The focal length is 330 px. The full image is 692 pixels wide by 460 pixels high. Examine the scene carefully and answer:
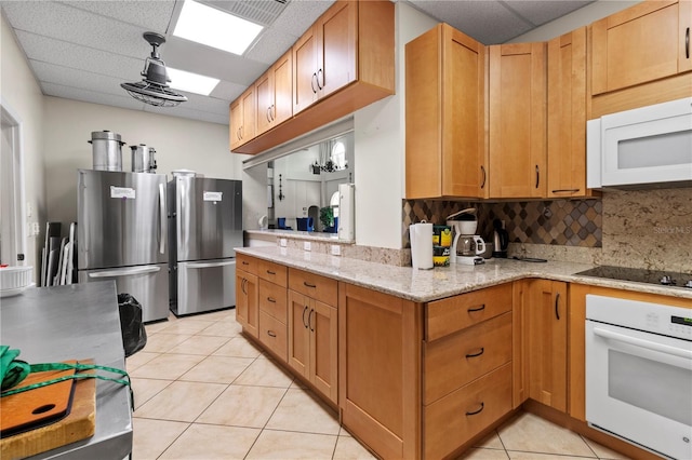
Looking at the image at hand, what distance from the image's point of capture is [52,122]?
401cm

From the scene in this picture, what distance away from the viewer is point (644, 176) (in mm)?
1732

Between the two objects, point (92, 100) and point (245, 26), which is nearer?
point (245, 26)

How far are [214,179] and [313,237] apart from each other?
75.3 inches

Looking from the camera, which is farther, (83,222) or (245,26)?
(83,222)

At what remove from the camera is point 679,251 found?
193cm

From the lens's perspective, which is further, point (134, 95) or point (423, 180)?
point (134, 95)

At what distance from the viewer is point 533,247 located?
2582 millimetres

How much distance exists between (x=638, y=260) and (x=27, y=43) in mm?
4942

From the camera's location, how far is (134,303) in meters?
1.60

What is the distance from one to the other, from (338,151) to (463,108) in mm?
1333

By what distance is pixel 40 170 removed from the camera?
368 centimetres

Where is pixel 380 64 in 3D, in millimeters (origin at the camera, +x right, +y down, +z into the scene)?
(229, -1114, 2197)

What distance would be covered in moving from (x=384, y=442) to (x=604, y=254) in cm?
188

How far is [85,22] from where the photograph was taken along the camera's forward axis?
2514 millimetres

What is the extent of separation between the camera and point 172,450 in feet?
5.70

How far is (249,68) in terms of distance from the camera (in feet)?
10.8

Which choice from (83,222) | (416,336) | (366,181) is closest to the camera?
(416,336)

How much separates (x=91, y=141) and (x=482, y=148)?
4.22m

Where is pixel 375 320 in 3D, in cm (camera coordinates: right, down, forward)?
(15, 46, 166)

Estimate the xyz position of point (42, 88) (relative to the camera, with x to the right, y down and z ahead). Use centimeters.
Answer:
(-346, -162, 374)

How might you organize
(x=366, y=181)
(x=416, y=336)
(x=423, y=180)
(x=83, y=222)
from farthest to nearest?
1. (x=83, y=222)
2. (x=366, y=181)
3. (x=423, y=180)
4. (x=416, y=336)

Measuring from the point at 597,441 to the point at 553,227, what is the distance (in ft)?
4.51
